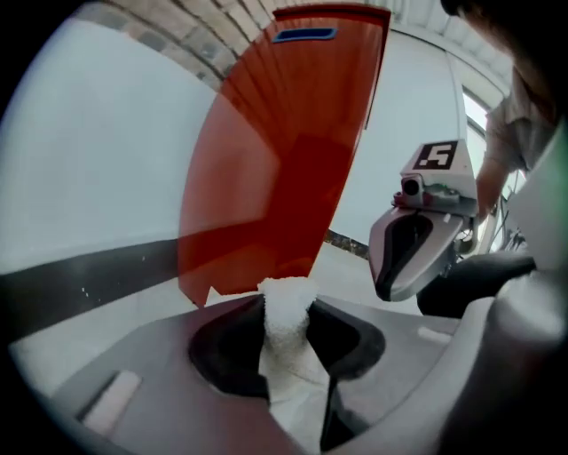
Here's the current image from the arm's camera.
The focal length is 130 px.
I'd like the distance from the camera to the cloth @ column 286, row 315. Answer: Somewhere near 0.084 meters.
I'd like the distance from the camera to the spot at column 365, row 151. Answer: Somewhere near 0.801 meters.
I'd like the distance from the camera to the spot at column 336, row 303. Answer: Somewhere near 0.077 meters.
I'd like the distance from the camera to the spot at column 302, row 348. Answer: Somewhere near 0.083 meters.
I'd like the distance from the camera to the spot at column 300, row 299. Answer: Somewhere near 0.089 meters.
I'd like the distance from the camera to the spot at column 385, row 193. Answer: Somewhere near 0.773 meters.
